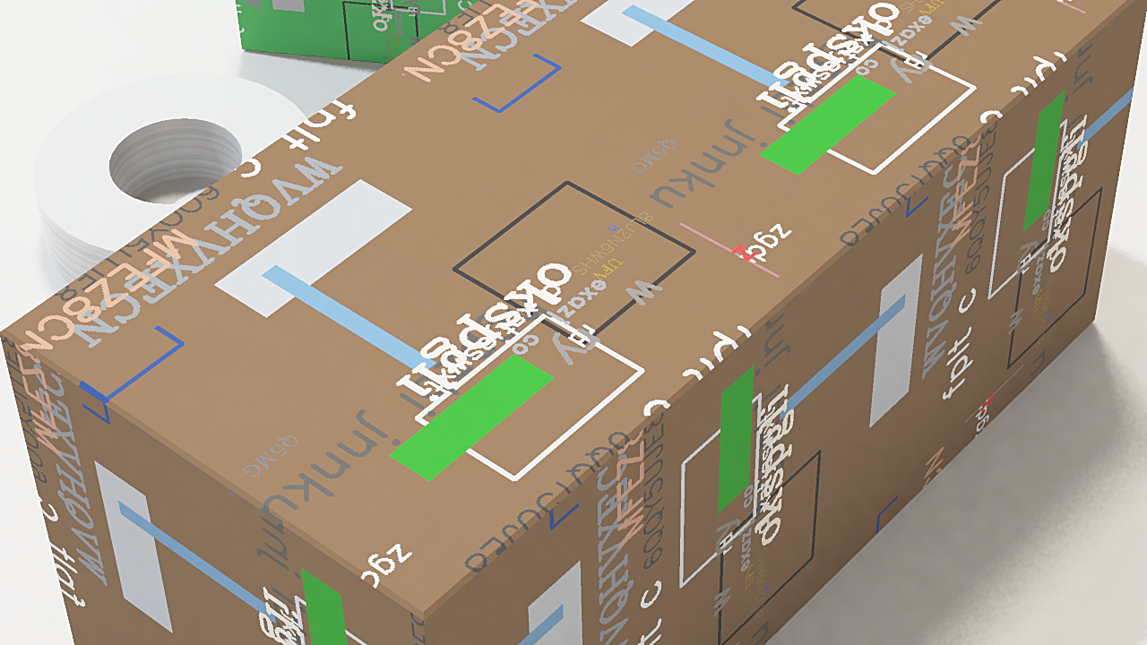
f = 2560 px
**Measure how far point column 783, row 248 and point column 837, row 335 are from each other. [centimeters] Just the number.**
2.4

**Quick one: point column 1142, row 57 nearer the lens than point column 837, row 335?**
No.

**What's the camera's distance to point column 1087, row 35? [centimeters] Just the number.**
51.6

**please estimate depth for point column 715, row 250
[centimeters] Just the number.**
47.1

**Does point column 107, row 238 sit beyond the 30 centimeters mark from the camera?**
Yes.

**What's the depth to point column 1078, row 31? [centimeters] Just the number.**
51.7

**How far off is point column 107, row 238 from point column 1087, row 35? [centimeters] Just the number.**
22.9

